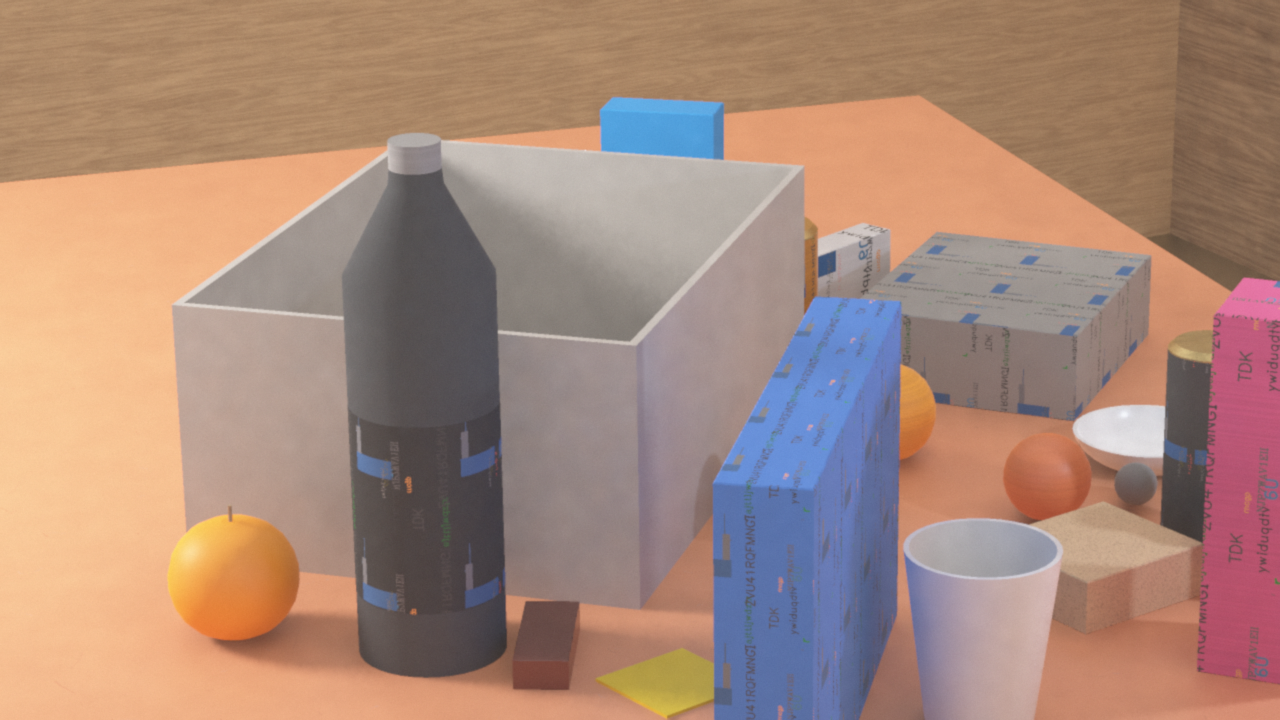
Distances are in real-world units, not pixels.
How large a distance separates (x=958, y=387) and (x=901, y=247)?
1.248ft

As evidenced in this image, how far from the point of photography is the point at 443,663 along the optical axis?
1.87 metres

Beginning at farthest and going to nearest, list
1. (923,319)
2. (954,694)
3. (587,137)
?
(587,137) → (923,319) → (954,694)

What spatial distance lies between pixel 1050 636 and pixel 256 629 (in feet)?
1.54

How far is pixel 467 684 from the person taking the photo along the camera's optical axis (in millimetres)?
1867

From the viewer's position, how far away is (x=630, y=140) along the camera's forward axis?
2387mm

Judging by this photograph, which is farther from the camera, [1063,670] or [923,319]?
[923,319]

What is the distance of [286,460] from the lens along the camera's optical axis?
2004mm

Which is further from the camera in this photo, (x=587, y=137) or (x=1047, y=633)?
(x=587, y=137)

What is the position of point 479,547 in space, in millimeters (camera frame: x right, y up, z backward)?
(-93, -108, -1863)

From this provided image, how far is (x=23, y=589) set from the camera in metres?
2.01

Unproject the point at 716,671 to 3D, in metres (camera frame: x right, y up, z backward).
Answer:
(0.039, -0.159, -1.650)

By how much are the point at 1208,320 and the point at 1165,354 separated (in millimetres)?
89

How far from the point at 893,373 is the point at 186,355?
1.468 feet

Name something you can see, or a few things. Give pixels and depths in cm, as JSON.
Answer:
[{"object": "bottle", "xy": [424, 428], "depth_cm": 182.5}, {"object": "ball", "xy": [1047, 476], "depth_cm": 205.8}]

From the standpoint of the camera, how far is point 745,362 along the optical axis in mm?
2157

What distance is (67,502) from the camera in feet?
7.03

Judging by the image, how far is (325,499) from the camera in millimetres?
2005
